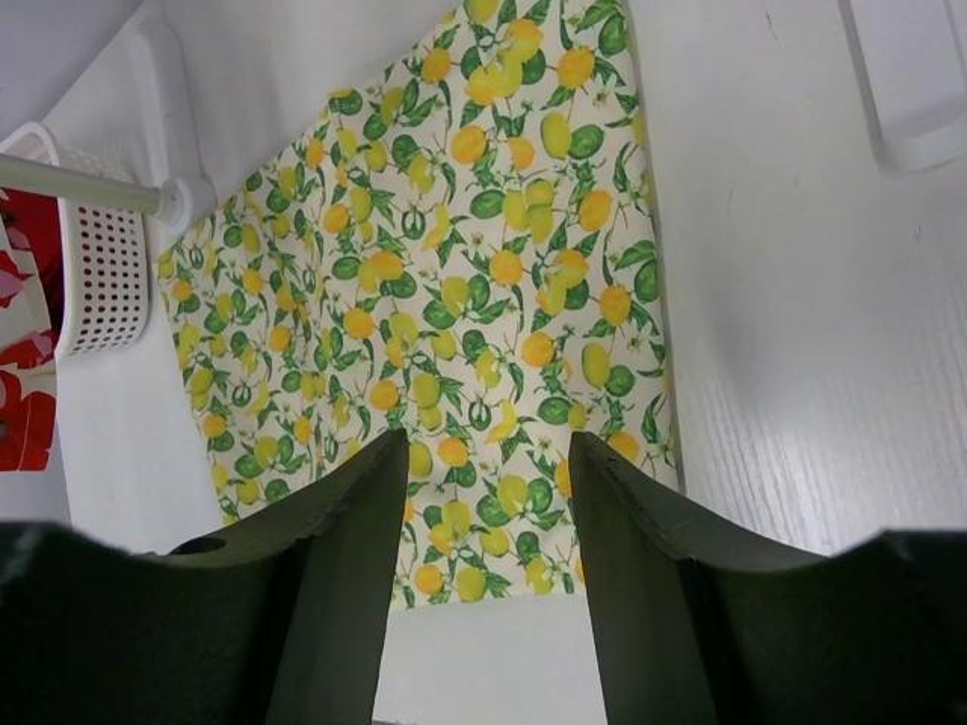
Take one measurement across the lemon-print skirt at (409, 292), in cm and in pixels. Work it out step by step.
Real span ≈ 36.0 cm
Endpoints: (389, 68), (438, 601)
Span in the image = √((438 − 389)² + (601 − 68)²) = 535 px
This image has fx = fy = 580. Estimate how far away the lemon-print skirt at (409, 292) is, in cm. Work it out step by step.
Distance = focal length × real span ÷ span in the image = 580 × 36.0 ÷ 535 = 39.0 cm
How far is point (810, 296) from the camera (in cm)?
26.9
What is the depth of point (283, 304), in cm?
47.8
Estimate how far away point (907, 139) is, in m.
0.230
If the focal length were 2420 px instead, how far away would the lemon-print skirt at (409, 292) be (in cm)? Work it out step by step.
Distance = focal length × real span ÷ span in the image = 2420 × 36.0 ÷ 535 = 162.8 cm
